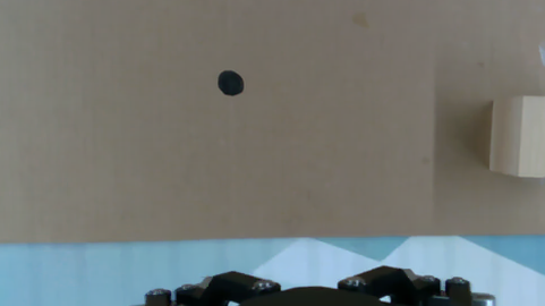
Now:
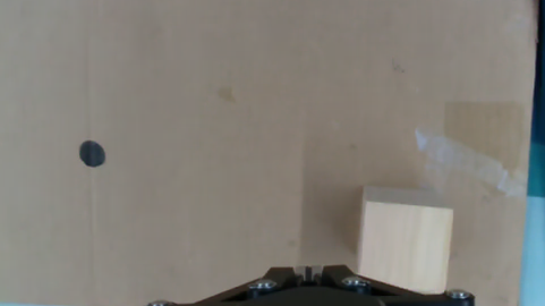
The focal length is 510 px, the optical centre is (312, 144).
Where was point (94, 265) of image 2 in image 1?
[231, 194]
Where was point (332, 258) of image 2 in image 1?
[465, 173]
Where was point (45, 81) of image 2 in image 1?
[183, 13]
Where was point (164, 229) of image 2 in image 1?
[302, 153]
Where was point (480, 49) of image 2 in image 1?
out of view
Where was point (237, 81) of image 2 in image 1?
[370, 7]
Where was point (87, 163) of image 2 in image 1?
[226, 92]
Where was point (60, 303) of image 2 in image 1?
[196, 235]
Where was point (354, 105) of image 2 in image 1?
[480, 26]
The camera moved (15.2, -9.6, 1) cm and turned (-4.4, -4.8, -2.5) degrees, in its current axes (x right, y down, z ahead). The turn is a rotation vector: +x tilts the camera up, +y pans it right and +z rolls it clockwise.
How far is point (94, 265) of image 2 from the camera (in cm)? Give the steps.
Same point in image 1: (231, 194)
Lens distortion: small
With the camera's turn undone = (231, 194) rotated by (4.4, 4.8, 2.5) degrees = (273, 152)
Parallax in x = 273 - 94 = 179 px
Pixels from centre = 273 - 312 = -39 px
Depth = (focal length * move right - pixels from centre * move ahead) / parallax = (510 * 15.2 - (-39) * 1) / 179 = (7752 - (-39)) / 179 = 7791 / 179 = 43.5 cm
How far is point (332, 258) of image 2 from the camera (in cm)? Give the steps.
Same point in image 1: (465, 173)
Lens distortion: small
With the camera's turn undone = (465, 173) rotated by (4.4, 4.8, 2.5) degrees = (512, 142)
Parallax in x = 512 - 332 = 180 px
Pixels from centre = 512 - 312 = 200 px
Depth = (focal length * move right - pixels from centre * move ahead) / parallax = (510 * 15.2 - 200 * 1) / 180 = (7752 - 200) / 180 = 7552 / 180 = 42.0 cm
